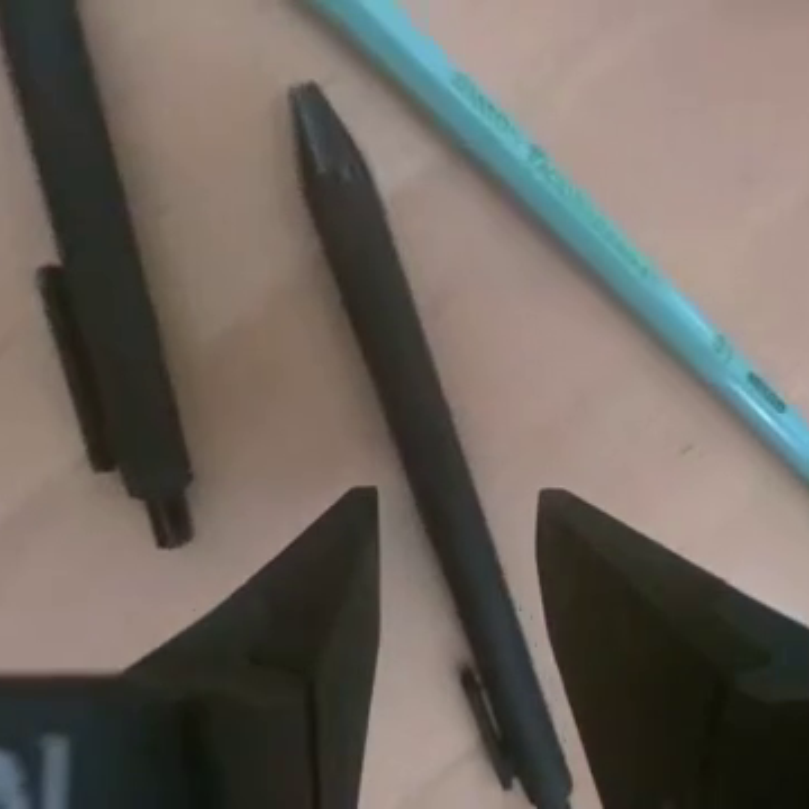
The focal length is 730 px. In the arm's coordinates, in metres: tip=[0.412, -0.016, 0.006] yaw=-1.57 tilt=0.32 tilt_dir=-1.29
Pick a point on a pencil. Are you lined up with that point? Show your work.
Pencil: pixel (601, 225)
Where the gripper would land: (424, 499)
Gap right in the picture ≈ 0.028 m
Gap up in the picture ≈ 0.043 m
Picture right, in the arm's axes = (cos(yaw), sin(yaw)) = (cos(-1.57), sin(-1.57)) = (0.001, -1.000)
Picture up, in the arm's axes = (-sin(yaw), cos(yaw)) = (1.000, 0.001)
Move = gap right · picture right + gap up · picture up = 0.028 · (0.001, -1.000) + 0.043 · (1.000, 0.001) = (0.043, -0.028) m
New position = tip + move = (0.412, -0.016) + (0.043, -0.028) = (0.455, -0.044) m
Distance to move = √(0.043² + (-0.028)²) = 0.051 m
Lined up (within 0.02 m)? 0.051 ≥ 0.02, so no
